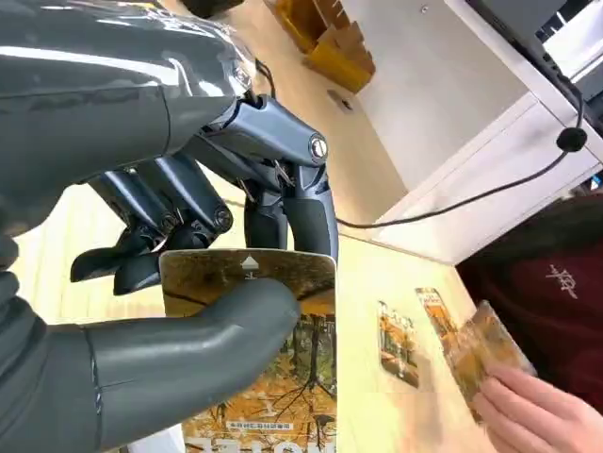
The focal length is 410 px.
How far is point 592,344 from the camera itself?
527mm

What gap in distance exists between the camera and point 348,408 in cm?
32.6

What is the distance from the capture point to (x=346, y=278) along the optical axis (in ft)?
1.408

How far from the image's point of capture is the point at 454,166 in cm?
44.1

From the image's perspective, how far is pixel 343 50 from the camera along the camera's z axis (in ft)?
2.425

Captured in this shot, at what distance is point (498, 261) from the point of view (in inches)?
25.88
